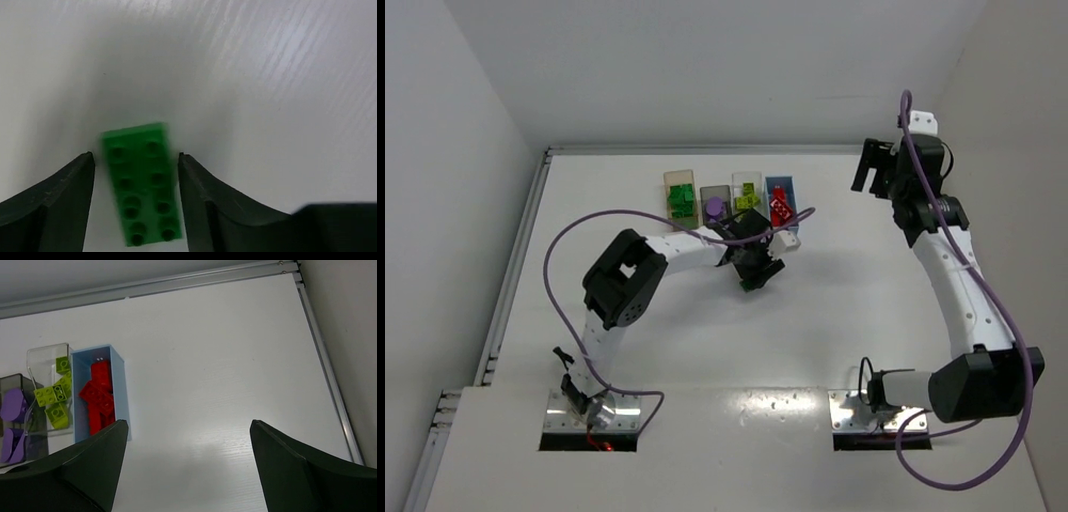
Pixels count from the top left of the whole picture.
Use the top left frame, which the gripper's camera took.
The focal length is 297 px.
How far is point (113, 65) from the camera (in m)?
0.137
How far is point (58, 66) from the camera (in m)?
0.137
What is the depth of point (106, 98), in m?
0.142
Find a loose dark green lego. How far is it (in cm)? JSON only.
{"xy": [139, 187], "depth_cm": 14.3}
